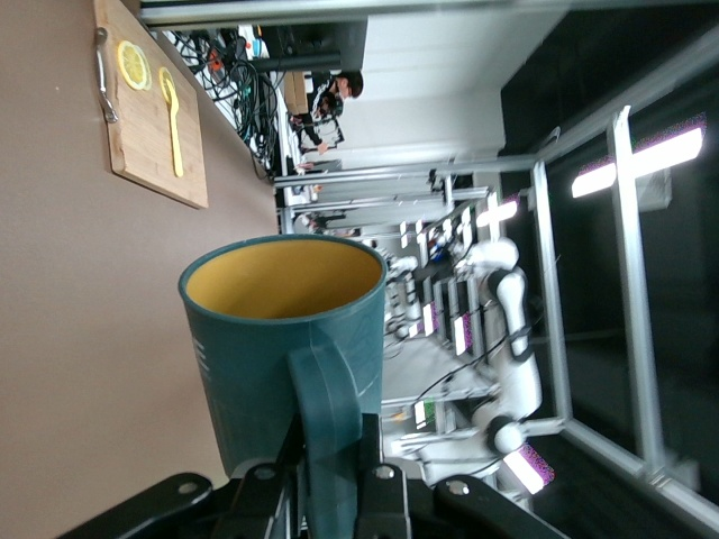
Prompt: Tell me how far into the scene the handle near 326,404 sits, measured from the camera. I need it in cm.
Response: 12.9

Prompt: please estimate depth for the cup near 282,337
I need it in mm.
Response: 138

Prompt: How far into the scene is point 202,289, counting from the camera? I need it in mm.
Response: 170

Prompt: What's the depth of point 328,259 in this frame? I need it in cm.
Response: 20.4

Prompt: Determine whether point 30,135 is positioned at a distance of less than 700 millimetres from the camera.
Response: Yep.

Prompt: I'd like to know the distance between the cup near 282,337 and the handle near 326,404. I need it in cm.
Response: 2.5

